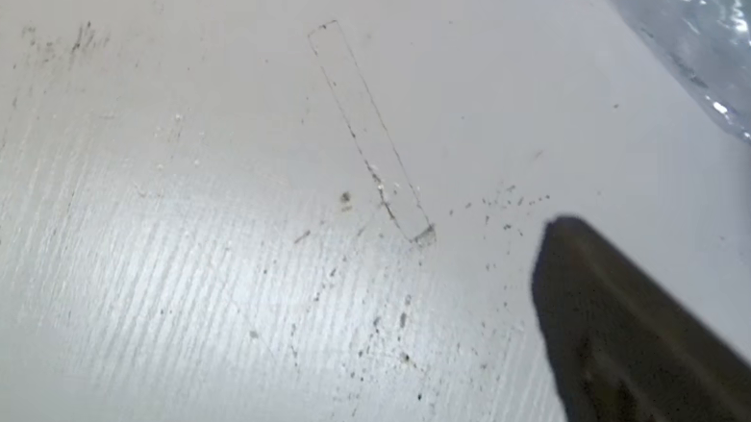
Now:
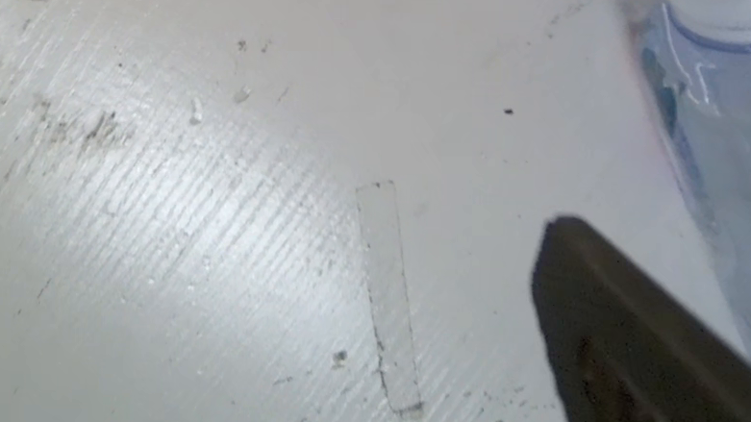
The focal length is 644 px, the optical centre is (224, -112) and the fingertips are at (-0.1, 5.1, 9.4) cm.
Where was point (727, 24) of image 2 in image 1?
out of view
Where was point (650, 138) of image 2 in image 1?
out of view
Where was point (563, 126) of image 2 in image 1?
out of view
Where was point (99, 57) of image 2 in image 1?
out of view
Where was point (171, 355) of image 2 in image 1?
[197, 235]
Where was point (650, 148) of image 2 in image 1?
out of view
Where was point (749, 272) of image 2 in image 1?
out of view
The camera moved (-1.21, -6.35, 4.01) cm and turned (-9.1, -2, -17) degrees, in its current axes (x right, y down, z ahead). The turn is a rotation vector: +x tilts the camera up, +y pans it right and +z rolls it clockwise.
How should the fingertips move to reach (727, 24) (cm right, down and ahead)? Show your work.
Match in image 1: out of view, so can't triangulate
Depth by eye ≈ 15.2 cm
Right of the camera ≈ 11.9 cm
Down from the camera ≈ 3.0 cm
Offset = (right, down, depth) − fingertips = (11.9, 3.0, 15.2) − (-0.1, 5.1, 9.4) = (12.0, -2.1, 5.8) cm
Is that point where the fingertips would close? no
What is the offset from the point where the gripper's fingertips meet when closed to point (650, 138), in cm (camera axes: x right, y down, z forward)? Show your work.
Match in image 1: out of view, so can't triangulate
Depth by eye ≈ 20.0 cm
Right of the camera ≈ 13.2 cm
Down from the camera ≈ 7.3 cm
Offset = (right, down, depth) − fingertips = (13.2, 7.3, 20.0) − (-0.1, 5.1, 9.4) = (13.3, 2.2, 10.6) cm
Is that point where the fingertips would close? no
